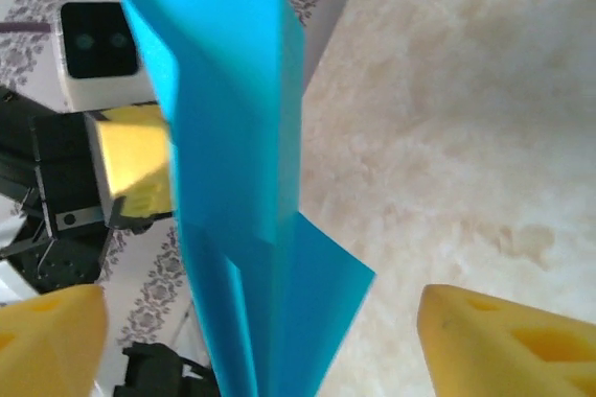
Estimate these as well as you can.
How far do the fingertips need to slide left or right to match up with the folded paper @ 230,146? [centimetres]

left by 1.1

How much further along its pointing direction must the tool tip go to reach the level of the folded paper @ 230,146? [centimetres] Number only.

5.8

